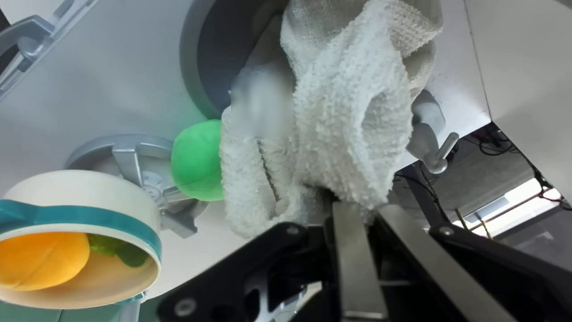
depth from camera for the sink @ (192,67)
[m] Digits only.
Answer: 0.232
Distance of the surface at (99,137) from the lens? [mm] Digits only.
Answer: 246
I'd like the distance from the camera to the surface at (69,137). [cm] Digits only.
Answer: 24.1
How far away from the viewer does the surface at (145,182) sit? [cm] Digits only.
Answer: 27.8
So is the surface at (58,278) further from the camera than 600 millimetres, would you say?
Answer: Nope.
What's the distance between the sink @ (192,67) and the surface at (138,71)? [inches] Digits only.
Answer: 1.4
